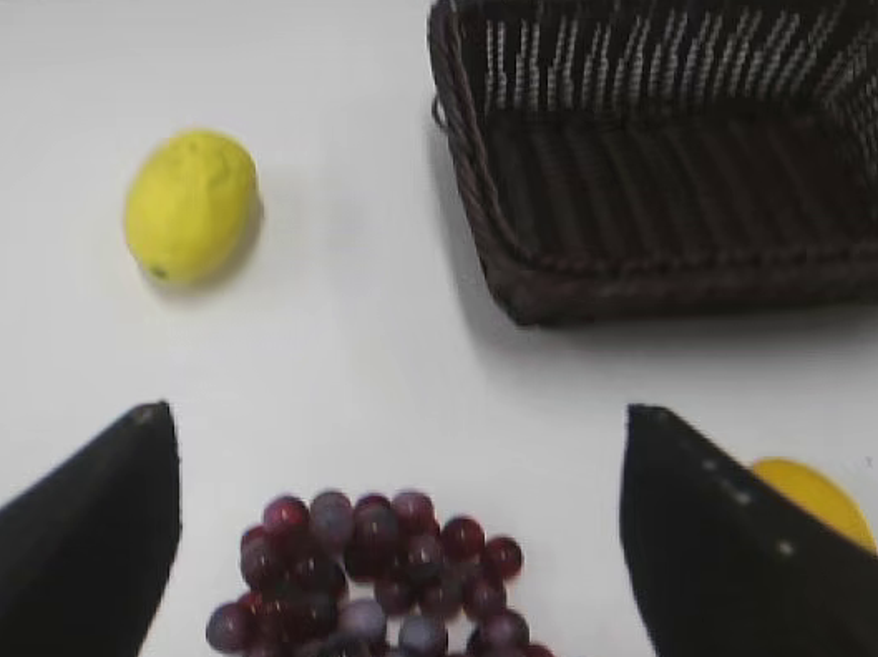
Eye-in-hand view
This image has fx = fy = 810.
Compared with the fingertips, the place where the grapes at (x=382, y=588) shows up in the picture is lower.
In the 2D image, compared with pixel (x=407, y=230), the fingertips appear lower.
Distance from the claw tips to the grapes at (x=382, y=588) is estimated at 0.193 m.
